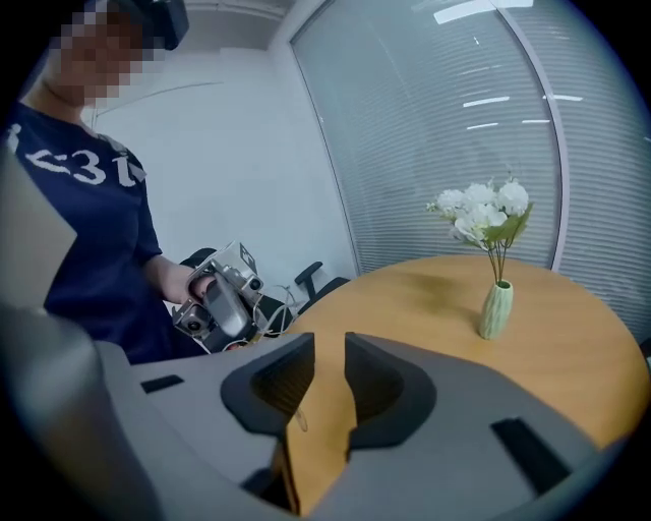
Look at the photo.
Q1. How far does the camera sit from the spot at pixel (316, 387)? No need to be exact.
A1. Roughly 10in

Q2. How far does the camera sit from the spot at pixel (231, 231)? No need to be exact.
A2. Roughly 31in

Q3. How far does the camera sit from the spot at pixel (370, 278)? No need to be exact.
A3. Roughly 23in

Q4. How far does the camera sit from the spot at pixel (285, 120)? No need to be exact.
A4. Roughly 32in

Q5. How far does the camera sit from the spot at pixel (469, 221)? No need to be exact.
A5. Roughly 6in

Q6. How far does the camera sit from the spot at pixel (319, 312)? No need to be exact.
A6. Roughly 19in

